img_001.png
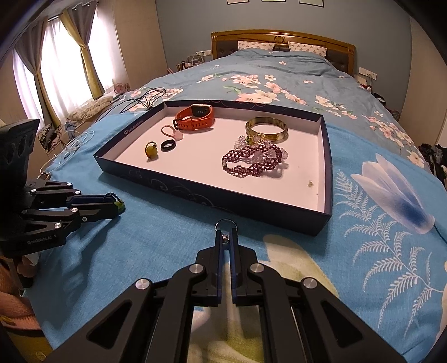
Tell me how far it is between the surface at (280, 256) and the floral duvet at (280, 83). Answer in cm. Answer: about 81.5cm
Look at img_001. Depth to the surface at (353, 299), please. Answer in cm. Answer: about 8.4cm
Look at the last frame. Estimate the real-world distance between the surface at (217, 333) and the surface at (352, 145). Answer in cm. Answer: about 28.1cm
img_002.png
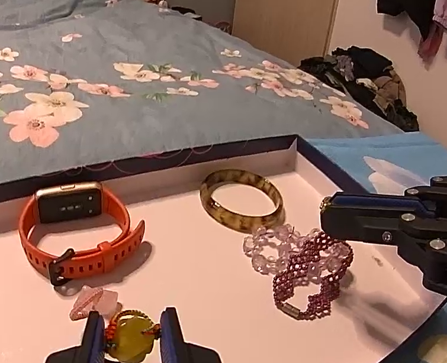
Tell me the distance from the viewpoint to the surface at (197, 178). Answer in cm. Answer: about 27.0cm
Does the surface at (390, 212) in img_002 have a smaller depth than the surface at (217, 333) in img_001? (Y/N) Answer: N
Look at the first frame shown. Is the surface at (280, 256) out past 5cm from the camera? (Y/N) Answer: Y
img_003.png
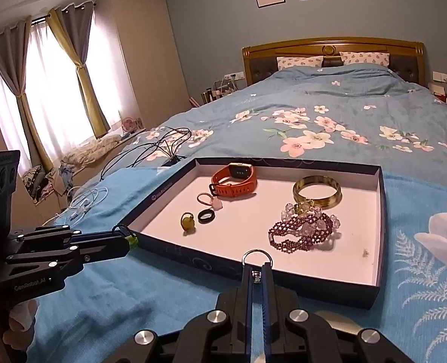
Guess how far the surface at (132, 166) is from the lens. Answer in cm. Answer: about 88.1cm
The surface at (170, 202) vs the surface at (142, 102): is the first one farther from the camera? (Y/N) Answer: N
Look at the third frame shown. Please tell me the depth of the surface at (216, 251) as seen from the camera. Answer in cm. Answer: about 23.6cm
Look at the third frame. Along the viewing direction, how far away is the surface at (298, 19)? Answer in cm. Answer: about 177.5cm
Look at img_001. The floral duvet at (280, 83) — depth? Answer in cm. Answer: about 66.3cm
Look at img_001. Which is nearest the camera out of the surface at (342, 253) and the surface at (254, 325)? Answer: the surface at (254, 325)
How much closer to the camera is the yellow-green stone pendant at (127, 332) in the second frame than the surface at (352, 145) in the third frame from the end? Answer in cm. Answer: 9.1cm
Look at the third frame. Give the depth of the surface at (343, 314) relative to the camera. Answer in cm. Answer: about 13.5cm
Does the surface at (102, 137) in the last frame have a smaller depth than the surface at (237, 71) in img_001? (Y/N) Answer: N
